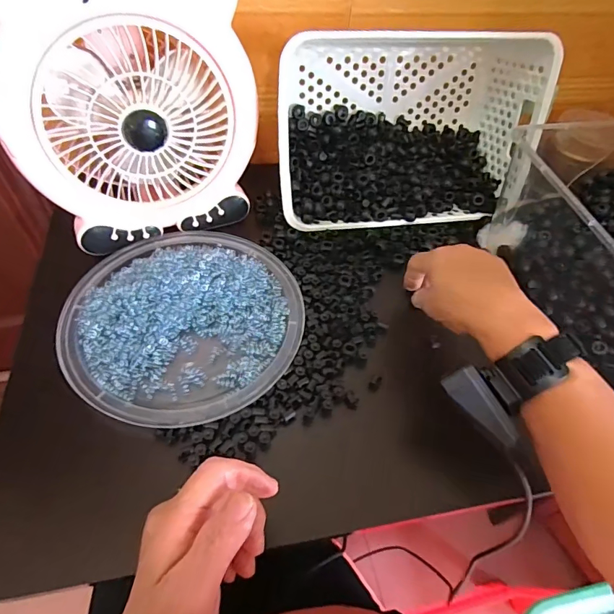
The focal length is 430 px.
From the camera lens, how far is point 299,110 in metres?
0.55

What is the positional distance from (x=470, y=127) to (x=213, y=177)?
1.217ft

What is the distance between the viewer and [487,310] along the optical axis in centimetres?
34.9

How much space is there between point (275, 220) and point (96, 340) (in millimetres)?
254

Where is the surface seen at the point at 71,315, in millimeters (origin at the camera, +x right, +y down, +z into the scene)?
(-237, 8, 430)

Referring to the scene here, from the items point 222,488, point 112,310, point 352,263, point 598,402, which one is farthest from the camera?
point 352,263

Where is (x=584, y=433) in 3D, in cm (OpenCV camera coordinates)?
(20.0, 9.1, 30.8)

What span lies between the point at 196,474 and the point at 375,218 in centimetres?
38.4

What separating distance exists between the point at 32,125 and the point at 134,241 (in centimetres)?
14.6

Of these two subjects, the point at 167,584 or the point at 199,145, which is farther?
the point at 199,145

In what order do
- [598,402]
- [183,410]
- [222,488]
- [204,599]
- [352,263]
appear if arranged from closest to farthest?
[204,599] → [222,488] → [598,402] → [183,410] → [352,263]

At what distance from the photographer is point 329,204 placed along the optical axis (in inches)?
20.75

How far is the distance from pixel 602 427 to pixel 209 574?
0.907 ft

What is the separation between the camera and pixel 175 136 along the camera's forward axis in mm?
438

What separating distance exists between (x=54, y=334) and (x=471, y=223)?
505mm

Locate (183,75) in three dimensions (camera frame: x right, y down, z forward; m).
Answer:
(-0.120, -0.223, 0.412)

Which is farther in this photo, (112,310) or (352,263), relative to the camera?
(352,263)

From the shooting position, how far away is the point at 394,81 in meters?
0.55

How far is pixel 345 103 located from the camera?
558mm

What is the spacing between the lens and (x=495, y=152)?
0.59m

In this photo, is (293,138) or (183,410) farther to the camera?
(293,138)

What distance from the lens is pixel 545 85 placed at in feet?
1.59

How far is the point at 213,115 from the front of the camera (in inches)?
17.80
